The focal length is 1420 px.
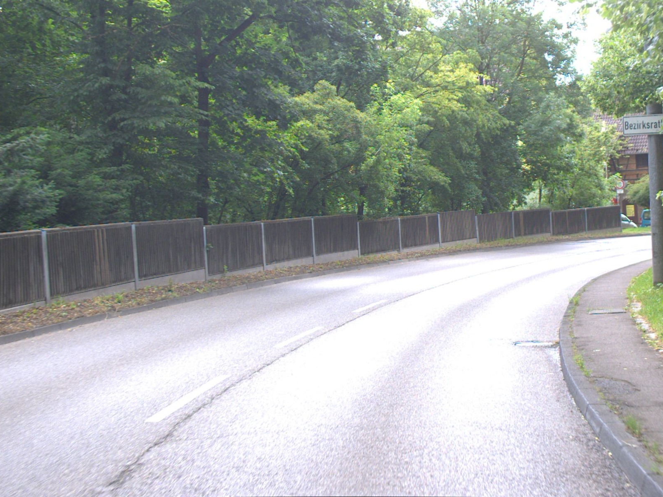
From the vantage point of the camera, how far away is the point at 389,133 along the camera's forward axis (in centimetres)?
3906

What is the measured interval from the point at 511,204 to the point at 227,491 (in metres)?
47.6

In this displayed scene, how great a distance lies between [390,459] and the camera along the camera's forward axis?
29.6 feet

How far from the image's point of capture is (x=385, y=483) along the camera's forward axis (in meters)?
8.28

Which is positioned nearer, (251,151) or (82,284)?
(82,284)

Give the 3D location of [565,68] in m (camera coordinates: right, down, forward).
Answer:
(9.04, -6.92, 54.69)

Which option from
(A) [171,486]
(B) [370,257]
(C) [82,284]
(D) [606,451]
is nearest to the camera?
(A) [171,486]

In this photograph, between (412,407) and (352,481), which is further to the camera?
(412,407)

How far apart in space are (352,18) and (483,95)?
639 inches

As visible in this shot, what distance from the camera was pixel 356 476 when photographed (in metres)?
8.49

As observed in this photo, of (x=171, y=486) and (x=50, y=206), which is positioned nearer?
(x=171, y=486)

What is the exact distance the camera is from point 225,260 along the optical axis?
2824 centimetres

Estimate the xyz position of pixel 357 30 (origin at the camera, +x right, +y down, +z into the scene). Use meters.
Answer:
(0.60, -4.95, 32.43)

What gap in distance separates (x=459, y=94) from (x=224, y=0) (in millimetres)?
18774

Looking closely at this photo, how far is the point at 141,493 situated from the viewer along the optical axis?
7.89 metres

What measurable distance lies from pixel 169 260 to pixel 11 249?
6767 mm

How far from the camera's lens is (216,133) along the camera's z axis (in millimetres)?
31264

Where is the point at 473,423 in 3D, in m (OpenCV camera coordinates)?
(1.08, 1.32, 10.78)

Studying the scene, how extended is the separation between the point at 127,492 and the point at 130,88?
70.0 ft

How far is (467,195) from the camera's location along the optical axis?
5111cm

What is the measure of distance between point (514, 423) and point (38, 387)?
4543 mm

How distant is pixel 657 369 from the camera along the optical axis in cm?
1329

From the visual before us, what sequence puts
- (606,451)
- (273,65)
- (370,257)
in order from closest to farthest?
(606,451), (273,65), (370,257)
